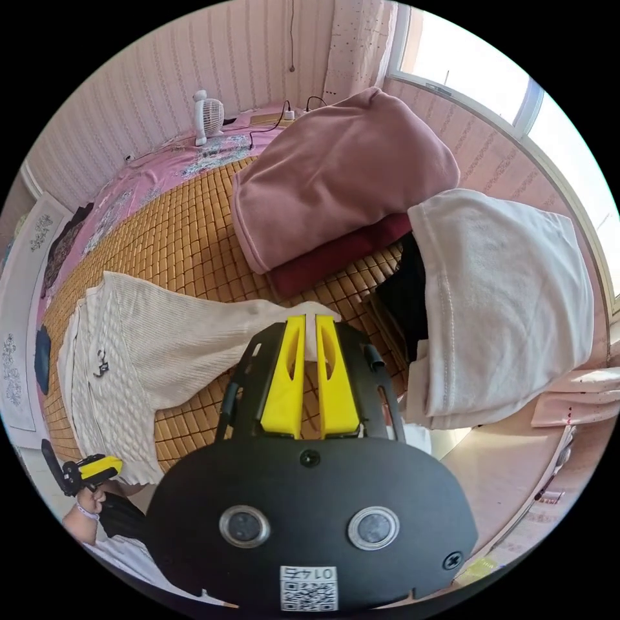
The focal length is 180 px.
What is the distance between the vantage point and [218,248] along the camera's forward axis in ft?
1.045

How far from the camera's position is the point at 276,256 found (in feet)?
0.717

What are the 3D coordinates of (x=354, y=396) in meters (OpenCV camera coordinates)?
(0.017, 0.032, 0.067)

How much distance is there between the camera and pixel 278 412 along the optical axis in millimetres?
62

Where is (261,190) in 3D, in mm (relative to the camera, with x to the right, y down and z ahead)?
(-67, -168, 204)

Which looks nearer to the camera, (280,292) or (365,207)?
(365,207)

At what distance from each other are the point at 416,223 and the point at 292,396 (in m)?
0.191

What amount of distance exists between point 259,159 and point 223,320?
10.50 inches

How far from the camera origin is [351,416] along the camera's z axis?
0.060m

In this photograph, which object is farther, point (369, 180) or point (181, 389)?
point (181, 389)

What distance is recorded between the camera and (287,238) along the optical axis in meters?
0.208

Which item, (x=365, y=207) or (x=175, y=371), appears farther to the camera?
(x=175, y=371)

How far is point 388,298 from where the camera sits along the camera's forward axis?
0.247 m

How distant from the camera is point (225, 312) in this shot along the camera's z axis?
276 mm

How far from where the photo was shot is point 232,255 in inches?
12.36

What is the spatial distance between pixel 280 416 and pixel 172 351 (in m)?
0.298

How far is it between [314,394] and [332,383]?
194 mm

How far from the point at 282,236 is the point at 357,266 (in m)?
0.158

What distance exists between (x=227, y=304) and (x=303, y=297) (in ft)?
0.415

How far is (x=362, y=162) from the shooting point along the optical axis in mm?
156

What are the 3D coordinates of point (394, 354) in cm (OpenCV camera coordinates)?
(13.1, 5.9, 26.3)
